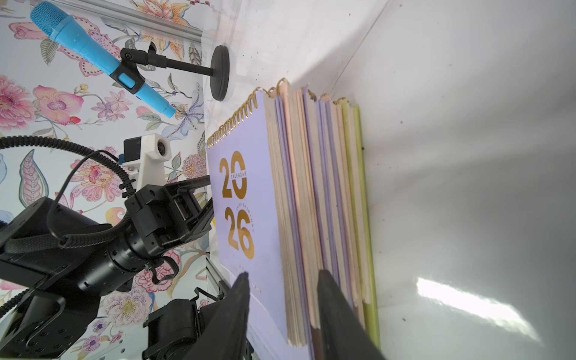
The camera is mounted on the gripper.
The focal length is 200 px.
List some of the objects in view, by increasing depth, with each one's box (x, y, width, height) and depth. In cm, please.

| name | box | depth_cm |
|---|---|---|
| blue microphone | [30, 2, 146, 115] | 32.3 |
| black microphone stand | [110, 42, 120, 59] | 43.6 |

